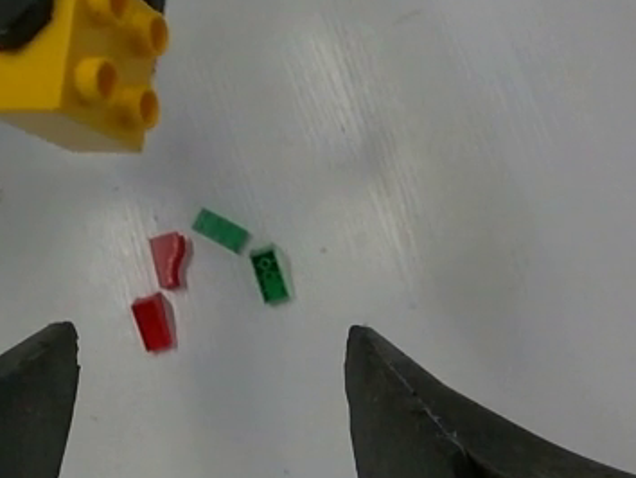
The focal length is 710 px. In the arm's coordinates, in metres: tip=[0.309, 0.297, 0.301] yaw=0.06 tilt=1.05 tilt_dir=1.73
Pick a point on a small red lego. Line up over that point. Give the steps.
Small red lego: pixel (153, 315)
Going straight down, the gripper lands at: (308, 362)
Error right in the picture ~ -0.093 m
Error up in the picture ~ 0.029 m
Picture right, in the arm's axes = (cos(yaw), sin(yaw)) = (cos(0.06), sin(0.06)) = (0.998, 0.060)
Picture up, in the arm's axes = (-sin(yaw), cos(yaw)) = (-0.060, 0.998)
Move = error right * picture right + error up * picture up = -0.093 * (0.998, 0.060) + 0.029 * (-0.060, 0.998) = (-0.095, 0.023) m
Target = tip + move = (0.309, 0.297) + (-0.095, 0.023) = (0.214, 0.320) m
Distance to move = sqrt((-0.095)**2 + 0.023**2) = 0.098 m
Already lined up (within 0.02 m)? 0.098 >= 0.02, so no
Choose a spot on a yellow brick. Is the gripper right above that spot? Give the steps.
Yellow brick: pixel (72, 87)
Going straight down, the gripper lands at: (308, 362)
Error right in the picture ~ -0.019 m
Error up in the picture ~ 0.045 m
Picture right, in the arm's axes = (cos(yaw), sin(yaw)) = (cos(0.06), sin(0.06)) = (0.998, 0.060)
Picture up, in the arm's axes = (-sin(yaw), cos(yaw)) = (-0.060, 0.998)
Move = error right * picture right + error up * picture up = -0.019 * (0.998, 0.060) + 0.045 * (-0.060, 0.998) = (-0.022, 0.044) m
Target = tip + move = (0.309, 0.297) + (-0.022, 0.044) = (0.287, 0.341) m
Distance to move = sqrt((-0.022)**2 + 0.044**2) = 0.049 m
Lined up (within 0.02 m)? 0.049 >= 0.02, so no
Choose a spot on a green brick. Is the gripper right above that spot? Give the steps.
Green brick: pixel (209, 225)
Going straight down, the gripper lands at: (308, 362)
Error right in the picture ~ -0.061 m
Error up in the picture ~ 0.086 m
Picture right, in the arm's axes = (cos(yaw), sin(yaw)) = (cos(0.06), sin(0.06)) = (0.998, 0.060)
Picture up, in the arm's axes = (-sin(yaw), cos(yaw)) = (-0.060, 0.998)
Move = error right * picture right + error up * picture up = -0.061 * (0.998, 0.060) + 0.086 * (-0.060, 0.998) = (-0.066, 0.082) m
Target = tip + move = (0.309, 0.297) + (-0.066, 0.082) = (0.243, 0.379) m
Distance to move = sqrt((-0.066)**2 + 0.082**2) = 0.105 m
Lined up (within 0.02 m)? 0.105 >= 0.02, so no
